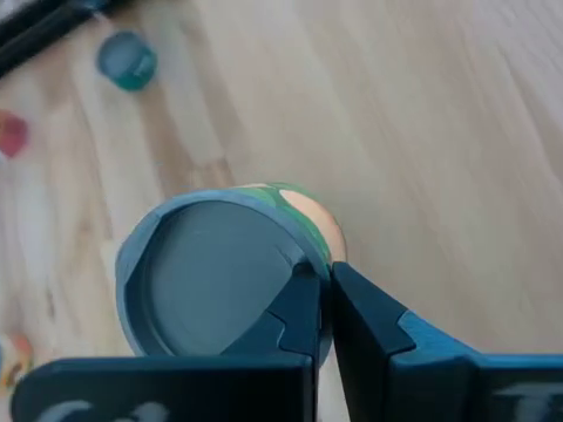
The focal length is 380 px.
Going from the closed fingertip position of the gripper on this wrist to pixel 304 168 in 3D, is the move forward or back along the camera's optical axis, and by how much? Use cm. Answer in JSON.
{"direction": "forward", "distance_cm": 11.2}

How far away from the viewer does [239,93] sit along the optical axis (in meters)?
0.246

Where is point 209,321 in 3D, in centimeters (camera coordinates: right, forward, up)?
(-2.2, 11.8, -3.4)

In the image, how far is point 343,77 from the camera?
22.7 centimetres

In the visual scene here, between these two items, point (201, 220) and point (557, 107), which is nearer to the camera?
point (201, 220)

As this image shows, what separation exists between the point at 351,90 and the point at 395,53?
0.109ft

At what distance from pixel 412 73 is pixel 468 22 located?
41 mm

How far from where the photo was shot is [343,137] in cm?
21.9

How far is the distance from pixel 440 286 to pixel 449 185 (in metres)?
0.052

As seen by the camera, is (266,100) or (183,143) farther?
(183,143)

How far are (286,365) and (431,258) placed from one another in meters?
0.171

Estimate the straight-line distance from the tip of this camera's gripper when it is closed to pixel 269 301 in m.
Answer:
0.017

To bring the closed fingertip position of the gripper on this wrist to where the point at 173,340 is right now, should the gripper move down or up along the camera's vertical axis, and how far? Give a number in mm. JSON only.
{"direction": "down", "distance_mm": 21}

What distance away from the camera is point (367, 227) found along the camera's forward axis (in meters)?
0.203

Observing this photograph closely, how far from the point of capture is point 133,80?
0.458 m

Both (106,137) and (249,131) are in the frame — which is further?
(106,137)

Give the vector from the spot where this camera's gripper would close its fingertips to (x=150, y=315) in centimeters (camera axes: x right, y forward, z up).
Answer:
(-5.4, 1.3, -1.3)

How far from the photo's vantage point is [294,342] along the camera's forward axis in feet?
0.204

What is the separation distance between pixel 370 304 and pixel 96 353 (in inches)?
16.36

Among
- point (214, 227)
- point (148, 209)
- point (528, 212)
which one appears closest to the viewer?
point (214, 227)

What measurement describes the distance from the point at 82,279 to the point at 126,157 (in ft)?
0.488

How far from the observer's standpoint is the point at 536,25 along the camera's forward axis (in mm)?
199

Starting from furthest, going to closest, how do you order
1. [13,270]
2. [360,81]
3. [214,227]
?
[13,270] > [360,81] > [214,227]

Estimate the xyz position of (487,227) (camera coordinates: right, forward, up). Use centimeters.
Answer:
(10.2, 18.4, -0.8)

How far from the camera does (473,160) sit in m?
0.193

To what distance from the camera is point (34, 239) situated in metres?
0.469

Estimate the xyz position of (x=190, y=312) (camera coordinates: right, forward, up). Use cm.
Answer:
(-2.8, 11.9, -3.2)
